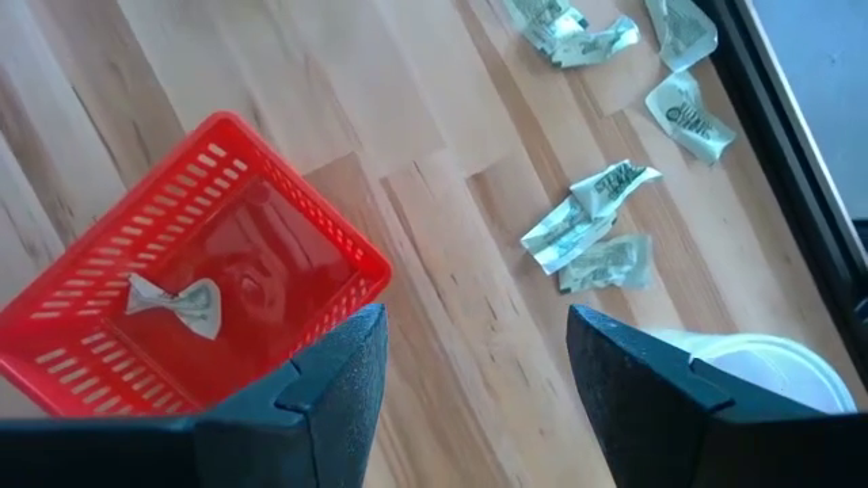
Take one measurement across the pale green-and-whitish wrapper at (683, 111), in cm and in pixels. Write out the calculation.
True span ~ 6.2 cm
Endpoints: (662, 81), (718, 159)
Span in the image = sqrt((718 - 662)**2 + (159 - 81)**2) = 96 px
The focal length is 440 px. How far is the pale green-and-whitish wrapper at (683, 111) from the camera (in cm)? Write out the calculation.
Distance = focal length * true span / span in the image = 440 * 6.2 / 96 = 28.4 cm
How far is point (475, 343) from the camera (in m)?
0.275
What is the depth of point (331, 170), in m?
0.266
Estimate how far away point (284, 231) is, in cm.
25.9
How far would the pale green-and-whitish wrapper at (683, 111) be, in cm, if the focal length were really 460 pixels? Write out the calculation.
Distance = focal length * true span / span in the image = 460 * 6.2 / 96 = 29.7 cm
